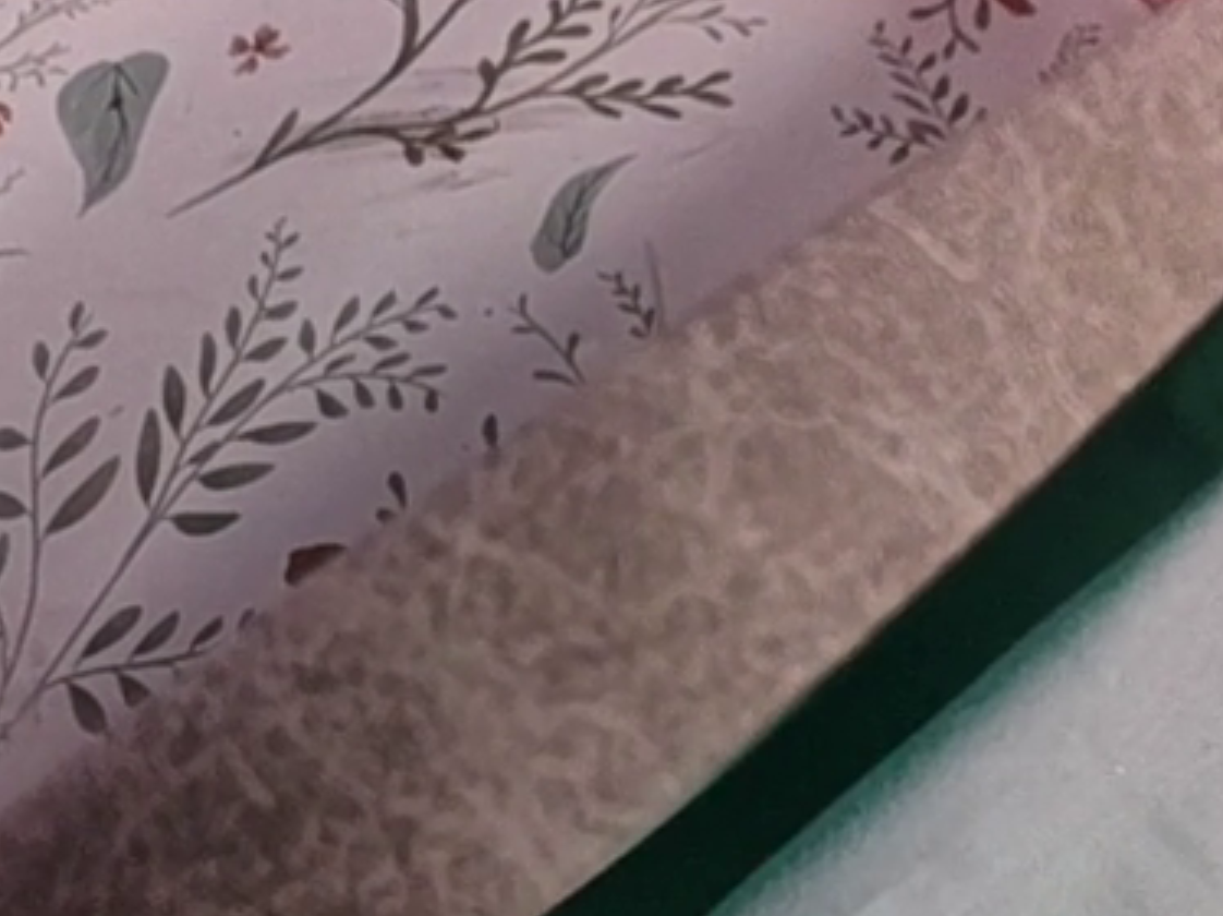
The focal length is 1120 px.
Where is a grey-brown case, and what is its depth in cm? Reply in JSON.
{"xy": [560, 603], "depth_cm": 4.5}
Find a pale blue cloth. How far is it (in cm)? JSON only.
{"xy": [1146, 894], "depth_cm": 11.0}
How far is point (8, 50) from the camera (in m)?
0.164
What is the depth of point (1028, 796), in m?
0.112
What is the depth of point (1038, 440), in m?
0.050
